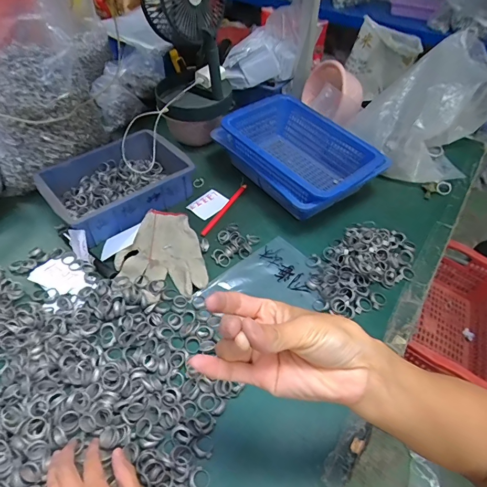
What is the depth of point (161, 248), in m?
0.591
